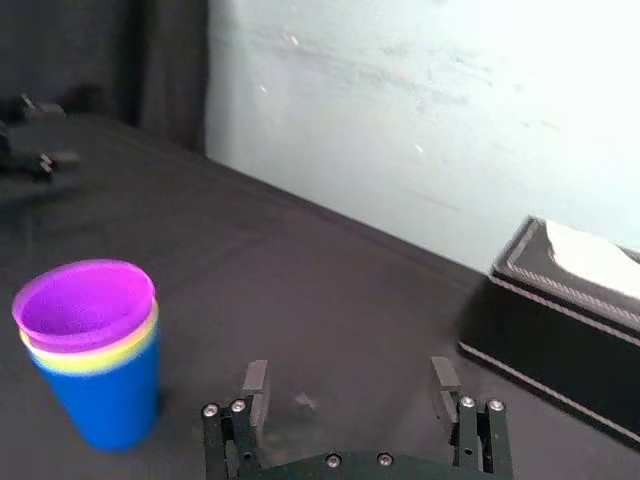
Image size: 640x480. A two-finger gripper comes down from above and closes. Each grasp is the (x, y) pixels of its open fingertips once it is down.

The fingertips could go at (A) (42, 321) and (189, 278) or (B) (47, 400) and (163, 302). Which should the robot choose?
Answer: B

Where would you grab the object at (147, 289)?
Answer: [[2, 365], [174, 313]]

